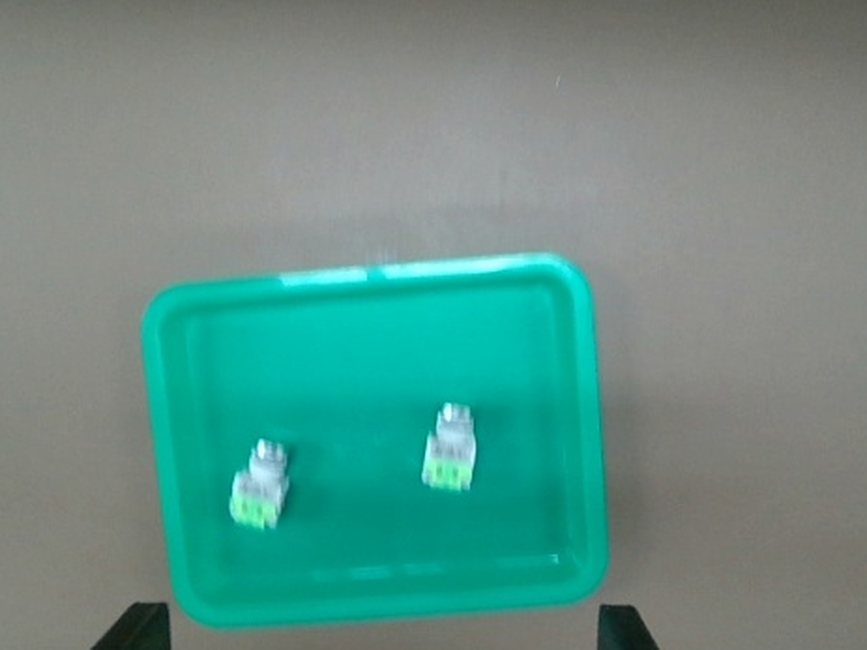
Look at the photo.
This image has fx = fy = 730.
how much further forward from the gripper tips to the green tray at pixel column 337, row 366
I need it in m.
Roughly 0.402 meters.
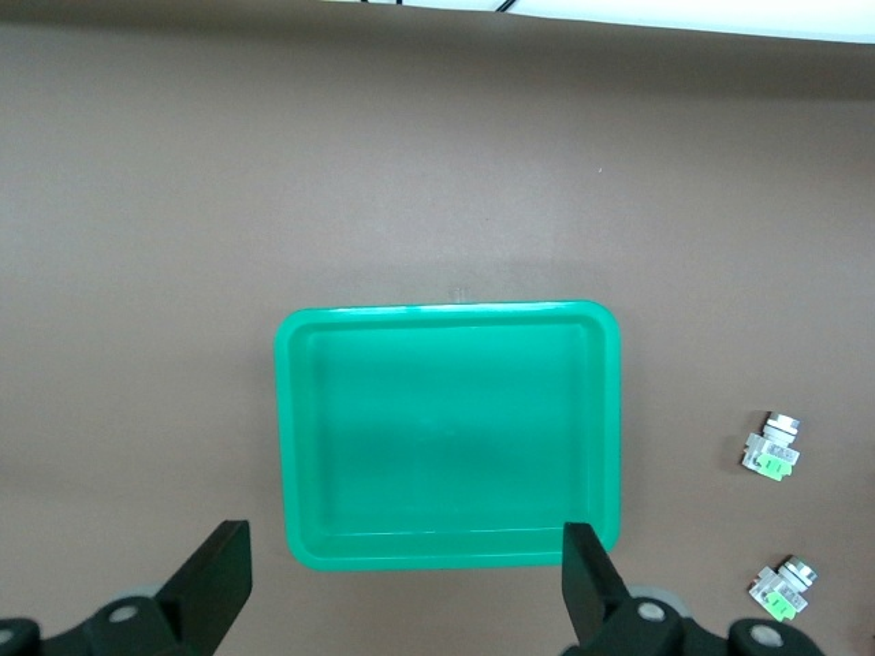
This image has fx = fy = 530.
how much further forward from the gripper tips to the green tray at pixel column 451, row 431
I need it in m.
Roughly 0.378 meters.
